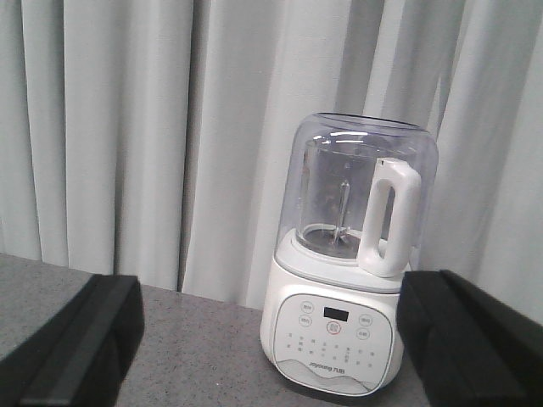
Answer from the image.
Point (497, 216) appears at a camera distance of 0.67 m.
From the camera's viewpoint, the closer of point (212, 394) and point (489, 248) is point (212, 394).
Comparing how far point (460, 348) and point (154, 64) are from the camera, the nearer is point (460, 348).
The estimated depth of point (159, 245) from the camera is 0.77 m.
